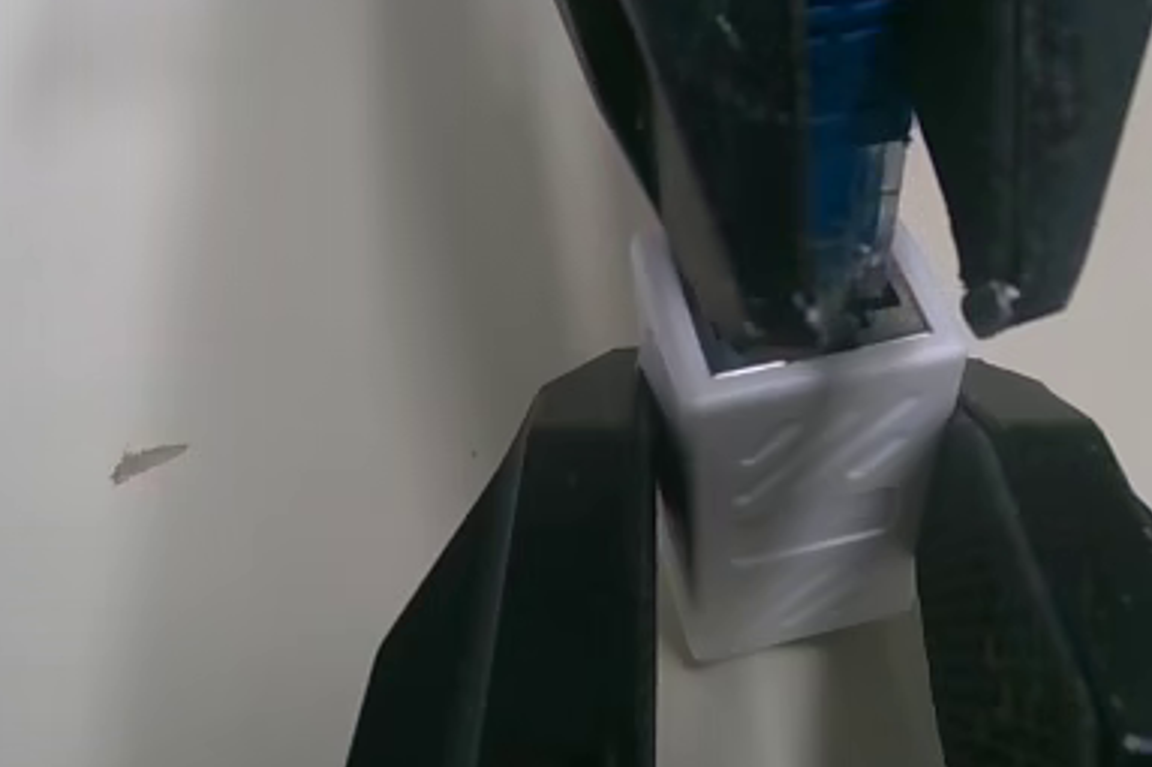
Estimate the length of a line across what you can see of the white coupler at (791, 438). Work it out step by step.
Real size ≈ 1.9 cm
Edges: (669, 447), (939, 428)
Apparent size = sqrt((939 - 669)^2 + (447 - 428)^2) = 271 px
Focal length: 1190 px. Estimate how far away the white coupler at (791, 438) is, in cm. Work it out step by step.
Distance from the camera = focal length * real size / apparent size = 1190 * 1.9 / 271 = 8.3 cm
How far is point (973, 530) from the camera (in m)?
0.076
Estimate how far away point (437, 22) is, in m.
0.140
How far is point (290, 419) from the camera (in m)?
0.112
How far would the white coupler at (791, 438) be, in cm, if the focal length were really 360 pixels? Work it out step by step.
Distance from the camera = focal length * real size / apparent size = 360 * 1.9 / 271 = 2.5 cm
